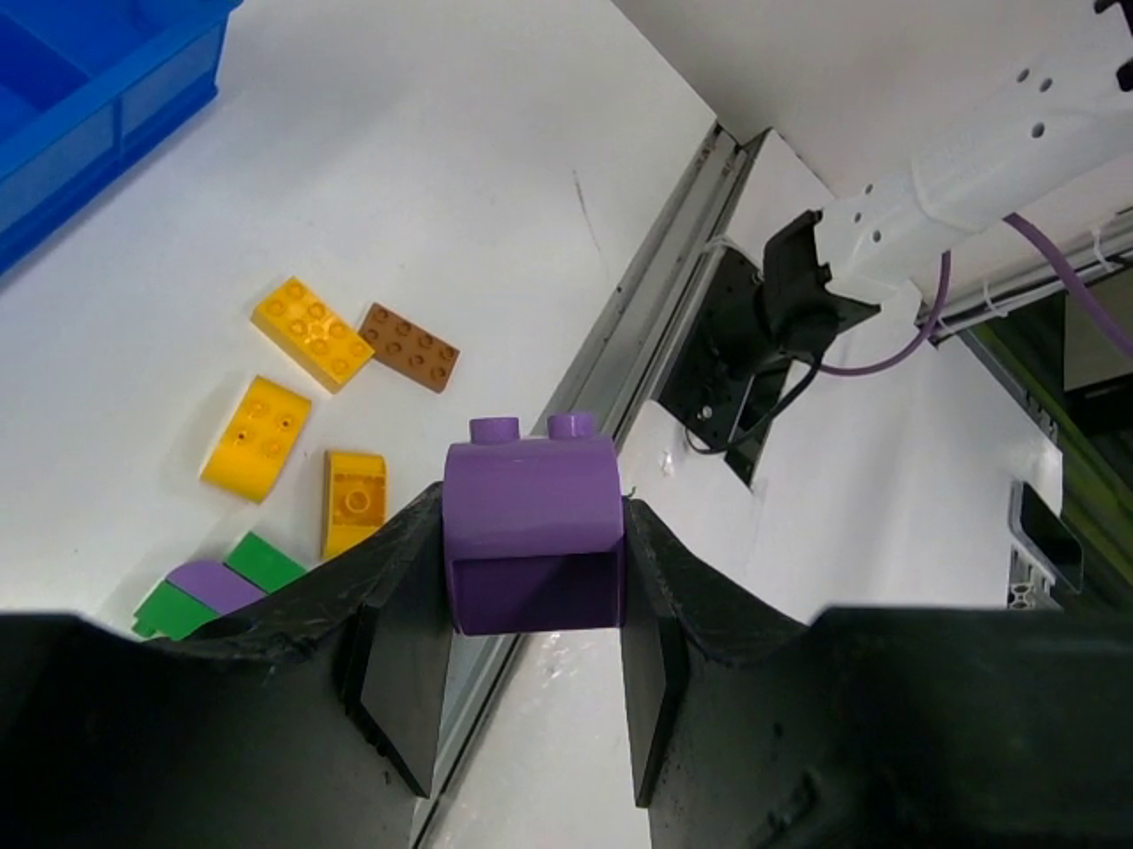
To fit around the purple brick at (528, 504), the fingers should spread 3.1 cm.
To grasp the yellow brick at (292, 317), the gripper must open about 3.5 cm.
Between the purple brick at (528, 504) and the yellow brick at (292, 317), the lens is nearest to the purple brick.
